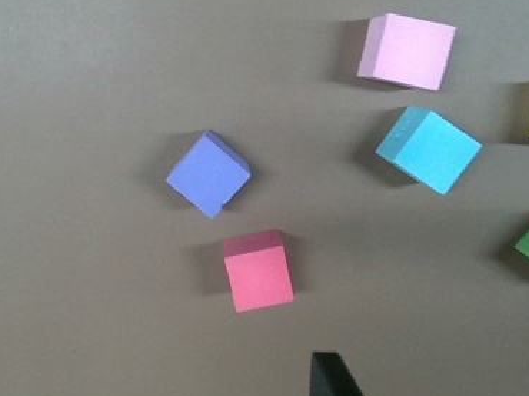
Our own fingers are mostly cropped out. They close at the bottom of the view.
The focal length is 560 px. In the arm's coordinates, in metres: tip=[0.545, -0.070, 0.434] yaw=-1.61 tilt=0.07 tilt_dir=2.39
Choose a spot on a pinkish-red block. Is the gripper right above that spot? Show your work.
Pinkish-red block: at (253, 258)
Where the gripper would land: (190, 180)
Gap right in the image ≈ 0.061 m
Gap up in the image ≈ -0.079 m
Image right, in the arm's axes = (cos(yaw), sin(yaw)) = (cos(-1.61), sin(-1.61)) = (-0.039, -0.999)
Image up, in the arm's axes = (-sin(yaw), cos(yaw)) = (0.999, -0.039)
Move = gap right · image right + gap up · image up = 0.061 · (-0.039, -0.999) + (-0.079) · (0.999, -0.039) = (-0.081, -0.058) m
Target = tip + move = (0.545, -0.070) + (-0.081, -0.058) = (0.464, -0.128) m
Length of the move = √((-0.081)² + (-0.058)²) = 0.100 m
Lined up (within 0.02 m)? 0.100 ≥ 0.02, so no
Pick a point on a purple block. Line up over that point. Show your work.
Purple block: at (405, 50)
Where the gripper would land: (190, 180)
Gap right in the image ≈ 0.200 m
Gap up in the image ≈ 0.121 m
Image right, in the arm's axes = (cos(yaw), sin(yaw)) = (cos(-1.61), sin(-1.61)) = (-0.039, -0.999)
Image up, in the arm's axes = (-sin(yaw), cos(yaw)) = (0.999, -0.039)
Move = gap right · image right + gap up · image up = 0.200 · (-0.039, -0.999) + 0.121 · (0.999, -0.039) = (0.113, -0.205) m
Target = tip + move = (0.545, -0.070) + (0.113, -0.205) = (0.658, -0.275) m
Length of the move = √(0.113² + (-0.205)²) = 0.234 m
Lined up already (within 0.02 m)? 0.234 ≥ 0.02, so no
